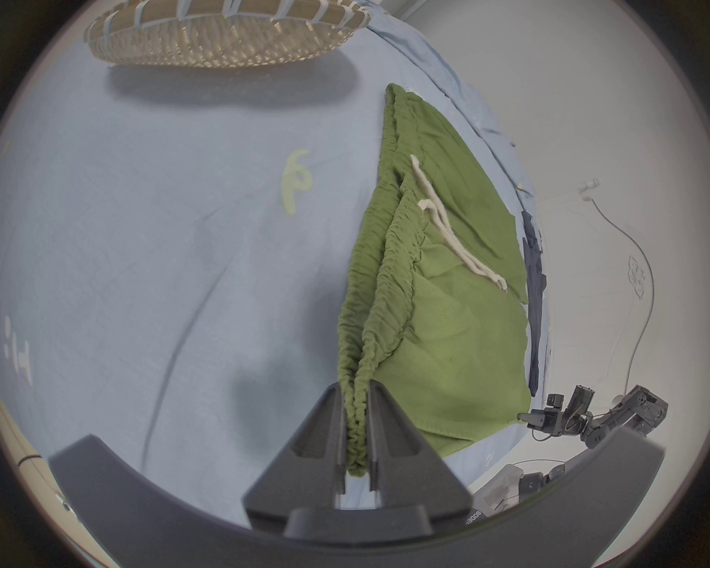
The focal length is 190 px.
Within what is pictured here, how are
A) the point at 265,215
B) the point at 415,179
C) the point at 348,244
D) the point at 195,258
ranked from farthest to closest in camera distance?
the point at 415,179, the point at 348,244, the point at 265,215, the point at 195,258

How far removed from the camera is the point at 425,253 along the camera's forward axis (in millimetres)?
148

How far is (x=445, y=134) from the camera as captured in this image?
0.753 feet

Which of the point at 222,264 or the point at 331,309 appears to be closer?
the point at 222,264

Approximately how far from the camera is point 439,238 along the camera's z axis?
16.3cm

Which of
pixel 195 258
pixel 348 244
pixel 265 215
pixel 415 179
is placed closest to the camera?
pixel 195 258

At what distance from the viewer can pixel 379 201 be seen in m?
0.139

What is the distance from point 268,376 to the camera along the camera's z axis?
0.294 feet

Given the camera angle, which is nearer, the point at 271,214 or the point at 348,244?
the point at 271,214

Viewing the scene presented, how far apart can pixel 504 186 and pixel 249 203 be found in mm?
730

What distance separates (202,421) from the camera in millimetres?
67

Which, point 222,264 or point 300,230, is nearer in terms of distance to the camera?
point 222,264

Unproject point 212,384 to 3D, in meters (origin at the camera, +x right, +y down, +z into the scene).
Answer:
(-0.070, 0.050, 0.074)

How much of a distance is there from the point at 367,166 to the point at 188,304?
0.161 metres

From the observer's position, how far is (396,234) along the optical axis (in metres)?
0.122

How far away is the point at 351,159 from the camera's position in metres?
0.140

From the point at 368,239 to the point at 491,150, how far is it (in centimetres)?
73.5

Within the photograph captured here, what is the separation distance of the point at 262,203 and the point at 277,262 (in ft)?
0.120

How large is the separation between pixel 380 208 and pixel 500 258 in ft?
0.755

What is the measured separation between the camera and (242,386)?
0.082 meters

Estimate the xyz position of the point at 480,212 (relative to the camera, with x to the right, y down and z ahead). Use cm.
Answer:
(18.3, -10.4, 23.8)

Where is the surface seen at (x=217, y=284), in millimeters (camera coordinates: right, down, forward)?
(-68, 0, 83)

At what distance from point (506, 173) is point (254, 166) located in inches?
34.92
